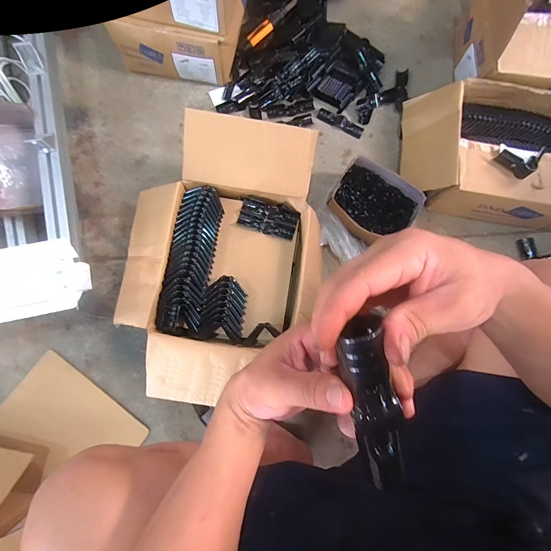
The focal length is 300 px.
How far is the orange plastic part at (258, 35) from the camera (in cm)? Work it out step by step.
Edges: (249, 43), (272, 23)
Physical size ≈ 8.3 cm
Size in the image = sqrt((272 - 249)^2 + (43 - 23)^2) = 30 px
Depth = focal length * physical size / size in the image = 300 * 8.3 / 30 = 83.0 cm
